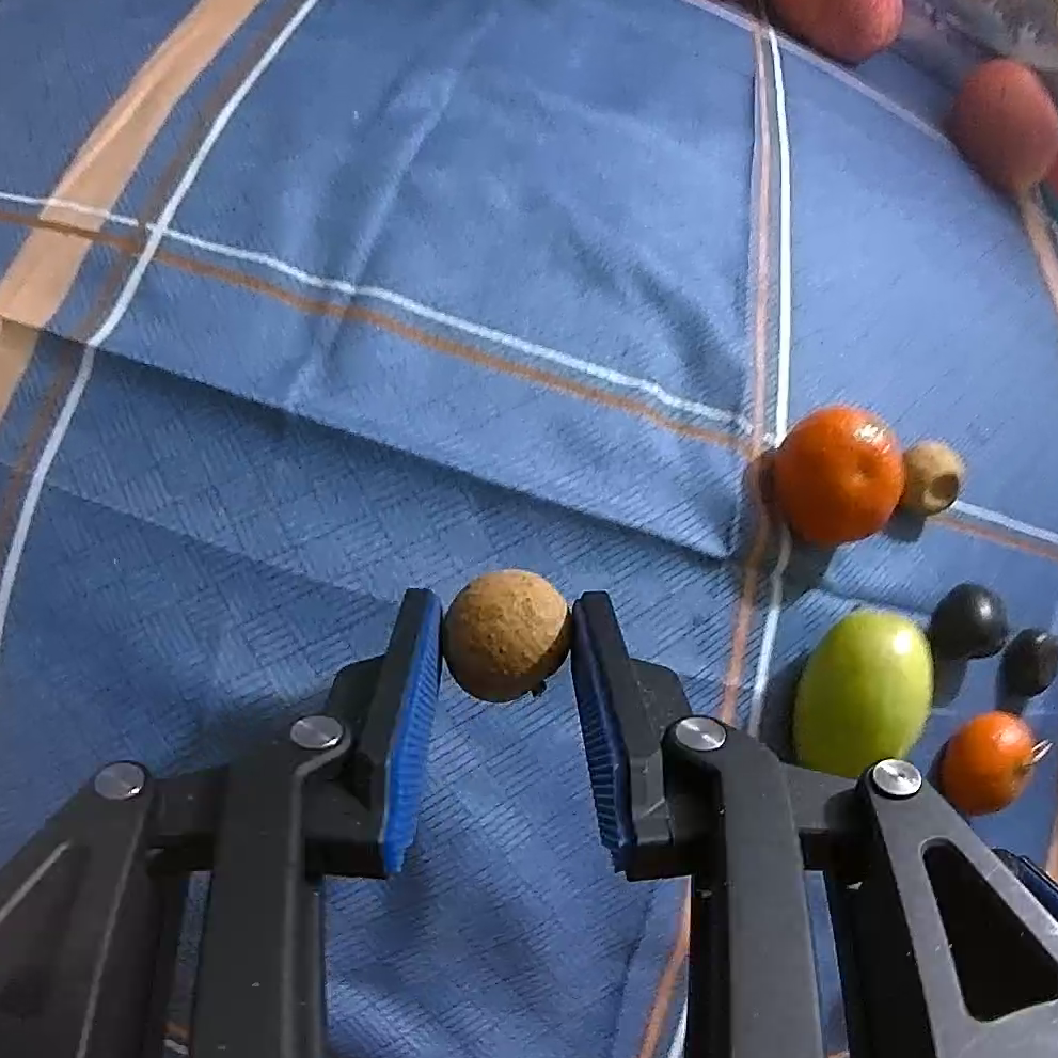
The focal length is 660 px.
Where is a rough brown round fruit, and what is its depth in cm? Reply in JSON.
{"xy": [507, 620], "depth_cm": 10.8}
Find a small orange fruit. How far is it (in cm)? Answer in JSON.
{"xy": [839, 461], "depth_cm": 15.8}
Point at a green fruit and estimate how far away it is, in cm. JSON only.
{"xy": [863, 698], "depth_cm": 13.5}
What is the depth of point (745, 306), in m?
0.201
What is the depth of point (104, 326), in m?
0.152
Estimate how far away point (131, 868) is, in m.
0.048
